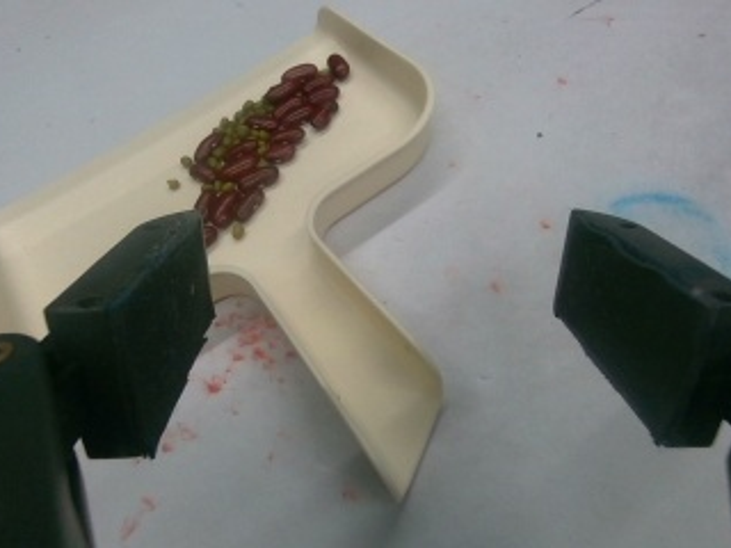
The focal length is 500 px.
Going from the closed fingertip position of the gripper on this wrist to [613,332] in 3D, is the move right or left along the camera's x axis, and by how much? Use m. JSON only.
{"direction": "right", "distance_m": 0.043}

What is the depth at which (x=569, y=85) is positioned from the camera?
0.198m

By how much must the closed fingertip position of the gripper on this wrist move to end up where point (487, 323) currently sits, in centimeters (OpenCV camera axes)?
(3.4, 2.0, 4.4)

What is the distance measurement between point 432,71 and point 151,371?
0.593 feet

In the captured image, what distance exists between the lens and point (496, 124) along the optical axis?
0.193 meters

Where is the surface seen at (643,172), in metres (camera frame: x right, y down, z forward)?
(0.096, -0.035, 0.172)

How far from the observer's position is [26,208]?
0.679 feet

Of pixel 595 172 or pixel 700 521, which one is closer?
pixel 700 521

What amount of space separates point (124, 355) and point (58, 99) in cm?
23.2

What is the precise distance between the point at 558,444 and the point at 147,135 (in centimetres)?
20.1

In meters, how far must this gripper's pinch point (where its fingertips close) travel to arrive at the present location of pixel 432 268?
0.060

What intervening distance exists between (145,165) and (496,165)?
0.146 m

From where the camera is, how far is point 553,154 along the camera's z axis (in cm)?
18.1

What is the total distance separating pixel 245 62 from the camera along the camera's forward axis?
0.237 meters

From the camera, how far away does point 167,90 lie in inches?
9.25

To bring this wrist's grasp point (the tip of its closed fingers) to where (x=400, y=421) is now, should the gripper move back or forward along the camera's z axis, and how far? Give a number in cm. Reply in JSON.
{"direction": "forward", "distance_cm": 3.3}

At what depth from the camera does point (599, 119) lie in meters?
0.187

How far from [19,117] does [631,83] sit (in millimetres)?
280

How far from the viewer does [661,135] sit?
17.9 cm

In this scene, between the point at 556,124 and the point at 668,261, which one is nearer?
the point at 668,261

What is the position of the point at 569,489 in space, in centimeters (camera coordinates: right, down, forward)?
(5.2, 5.5, 12.6)

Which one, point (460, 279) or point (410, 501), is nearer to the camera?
point (410, 501)

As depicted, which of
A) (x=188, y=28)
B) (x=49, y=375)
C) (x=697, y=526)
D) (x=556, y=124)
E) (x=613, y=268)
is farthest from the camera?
(x=188, y=28)

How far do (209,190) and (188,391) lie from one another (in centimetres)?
8.0

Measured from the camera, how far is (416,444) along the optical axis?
5.39 inches

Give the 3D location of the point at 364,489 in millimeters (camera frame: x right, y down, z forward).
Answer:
(0, 58, 133)

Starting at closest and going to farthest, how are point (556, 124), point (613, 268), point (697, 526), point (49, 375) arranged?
point (49, 375) < point (613, 268) < point (697, 526) < point (556, 124)
